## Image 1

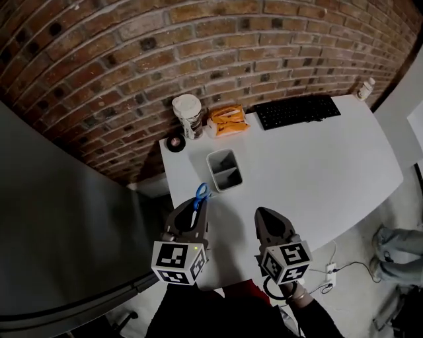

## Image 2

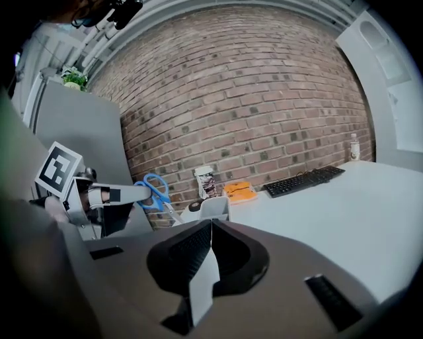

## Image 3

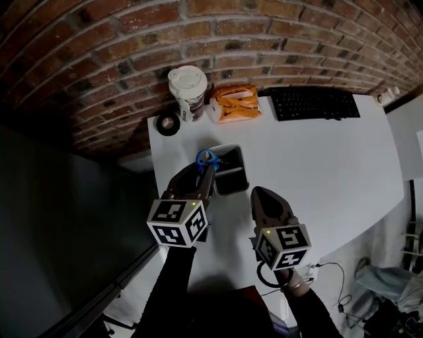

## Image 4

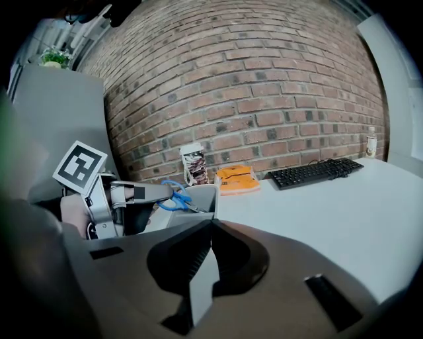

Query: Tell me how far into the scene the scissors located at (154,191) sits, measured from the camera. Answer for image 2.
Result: 18.2 centimeters
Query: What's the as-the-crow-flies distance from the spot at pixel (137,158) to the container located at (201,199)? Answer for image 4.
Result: 46.4 centimeters
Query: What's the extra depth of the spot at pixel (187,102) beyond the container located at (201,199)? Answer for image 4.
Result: 11.7 centimeters
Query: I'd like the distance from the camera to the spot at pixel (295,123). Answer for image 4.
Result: 30.6 centimeters
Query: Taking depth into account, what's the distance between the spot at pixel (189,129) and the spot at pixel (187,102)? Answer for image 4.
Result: 11.1 centimeters
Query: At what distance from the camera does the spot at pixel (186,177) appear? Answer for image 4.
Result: 33.8 centimeters
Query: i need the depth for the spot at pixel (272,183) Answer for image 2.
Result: 45.8 centimeters
